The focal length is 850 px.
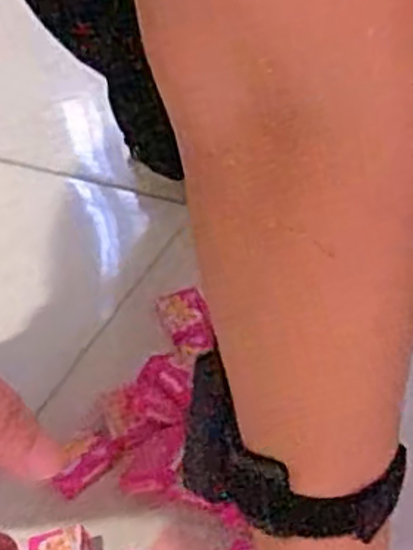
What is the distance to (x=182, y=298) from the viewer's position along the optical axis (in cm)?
73.4

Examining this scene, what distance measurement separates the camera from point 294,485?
0.320 meters

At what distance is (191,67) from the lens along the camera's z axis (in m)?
0.258

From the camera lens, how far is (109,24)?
679mm

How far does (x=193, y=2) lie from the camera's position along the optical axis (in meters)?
0.246

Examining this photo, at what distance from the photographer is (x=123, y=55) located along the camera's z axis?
0.700m
